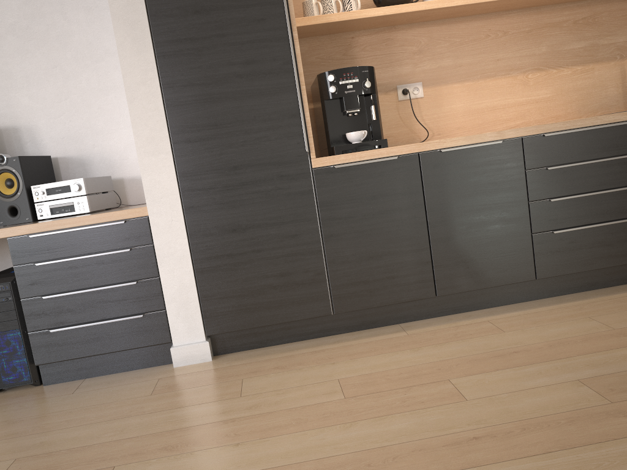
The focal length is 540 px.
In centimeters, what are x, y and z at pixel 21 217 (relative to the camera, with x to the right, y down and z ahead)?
(-144, -9, 269)

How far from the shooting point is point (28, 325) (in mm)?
2434

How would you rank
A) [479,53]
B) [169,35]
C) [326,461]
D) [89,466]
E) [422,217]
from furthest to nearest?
[479,53], [422,217], [169,35], [89,466], [326,461]

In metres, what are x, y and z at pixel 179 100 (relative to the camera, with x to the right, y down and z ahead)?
(-0.59, -0.59, 2.38)

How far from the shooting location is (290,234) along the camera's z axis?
98.3 inches

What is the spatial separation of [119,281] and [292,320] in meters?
0.80

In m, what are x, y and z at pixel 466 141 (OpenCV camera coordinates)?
(0.71, -0.44, 2.52)

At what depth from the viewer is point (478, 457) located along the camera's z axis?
4.69ft

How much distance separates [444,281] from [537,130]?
32.9 inches

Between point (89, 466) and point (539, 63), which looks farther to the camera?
point (539, 63)

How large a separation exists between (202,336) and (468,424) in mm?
1328

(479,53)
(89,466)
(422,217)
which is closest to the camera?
(89,466)

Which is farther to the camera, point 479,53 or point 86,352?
point 479,53

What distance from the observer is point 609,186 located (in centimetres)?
261

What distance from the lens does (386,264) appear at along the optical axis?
2552mm

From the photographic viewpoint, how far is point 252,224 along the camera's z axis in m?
2.47

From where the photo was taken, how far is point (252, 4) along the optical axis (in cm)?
237

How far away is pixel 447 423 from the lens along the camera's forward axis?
163cm

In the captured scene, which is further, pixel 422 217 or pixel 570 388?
pixel 422 217

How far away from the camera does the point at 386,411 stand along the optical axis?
1761 millimetres

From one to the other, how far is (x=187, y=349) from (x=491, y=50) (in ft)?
7.58

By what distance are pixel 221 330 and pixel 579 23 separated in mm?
2625

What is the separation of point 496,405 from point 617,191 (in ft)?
4.88
